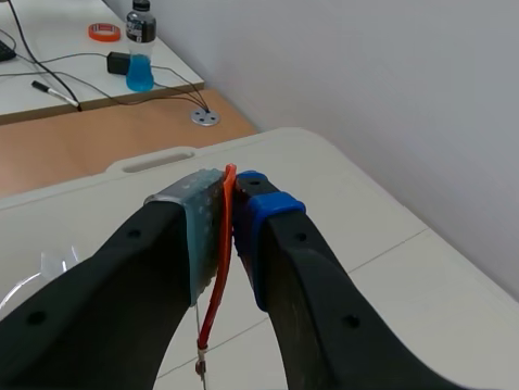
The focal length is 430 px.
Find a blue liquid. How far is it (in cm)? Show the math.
Pixel: (138, 79)
Endpoints: (140, 54), (140, 90)
Size in the image = 90 - 54 = 36 px
Real size: about 8.8 cm
Depth = focal length * real size / size in the image = 430 * 8.8 / 36 = 105.1 cm
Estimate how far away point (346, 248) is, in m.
0.540
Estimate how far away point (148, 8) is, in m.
0.973
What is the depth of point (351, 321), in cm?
6.7
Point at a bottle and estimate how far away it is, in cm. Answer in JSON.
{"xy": [140, 27], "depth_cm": 97.1}
